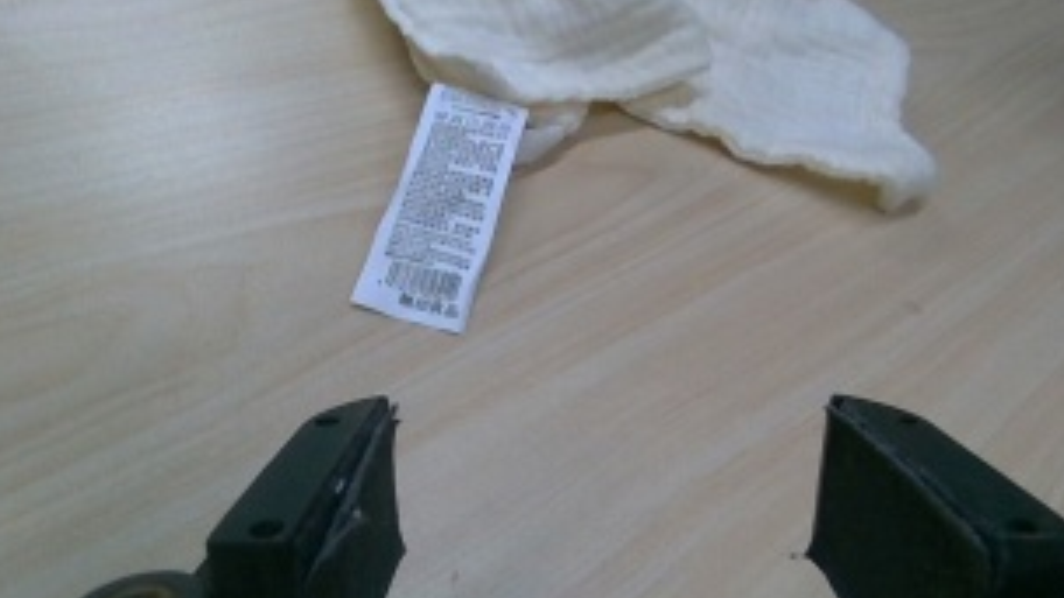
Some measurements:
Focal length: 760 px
Is the label small enough across to fit a 1 centimetre opening? Reply YES or NO.
NO.

Depth reading at the label? Roughly is fine. Say it as you would aloud.
Twenty-one centimetres.

